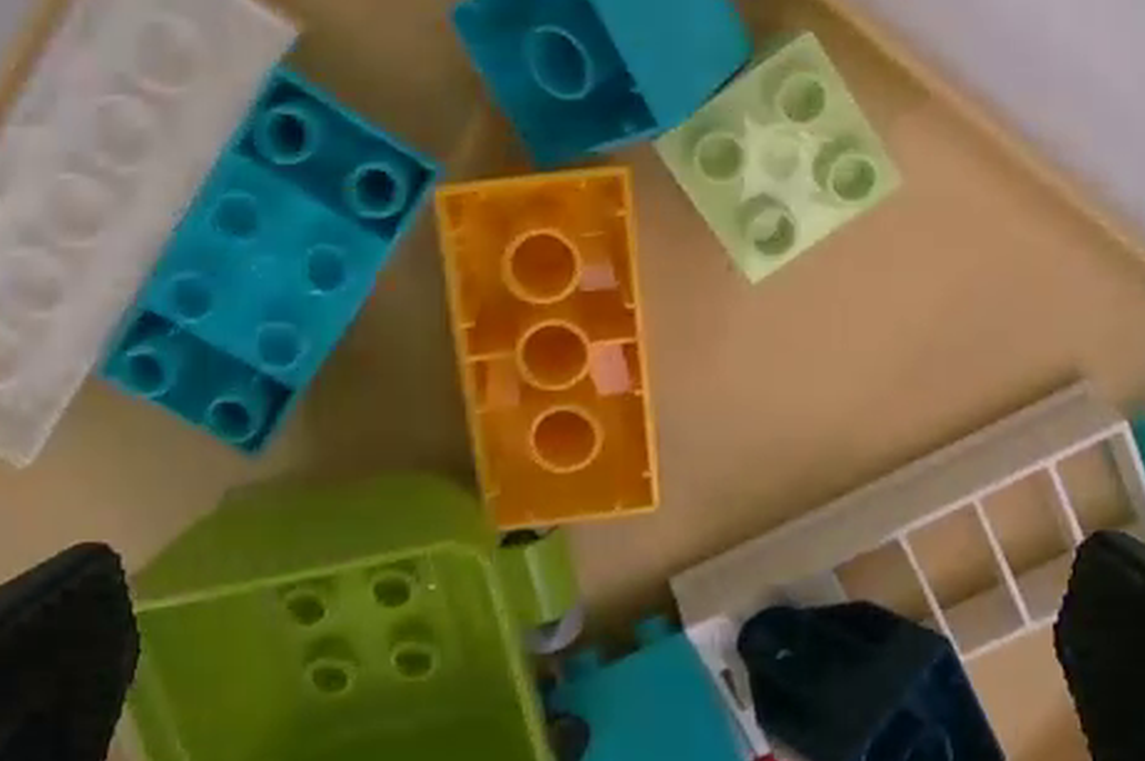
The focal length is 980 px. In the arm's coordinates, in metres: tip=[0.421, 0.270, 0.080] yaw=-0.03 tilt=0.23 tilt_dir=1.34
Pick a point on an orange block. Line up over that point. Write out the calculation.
Orange block: pixel (548, 346)
Spot straight below the gripper: (578, 337)
Offset right in the image ~ -0.005 m
Offset up in the image ~ -0.003 m
Image right, in the arm's axes = (cos(yaw), sin(yaw)) = (cos(-0.03), sin(-0.03)) = (1.000, -0.030)
Image up, in the arm's axes = (-sin(yaw), cos(yaw)) = (0.030, 1.000)
Move = offset right * image right + offset up * image up = -0.005 * (1.000, -0.030) + (-0.003) * (0.030, 1.000) = (-0.005, -0.003) m
Goal = tip + move = (0.421, 0.270) + (-0.005, -0.003) = (0.416, 0.267) m
Length of the move = sqrt((-0.005)**2 + (-0.003)**2) = 0.006 m
Already lined up (within 0.02 m)? 0.006 < 0.02, so yes
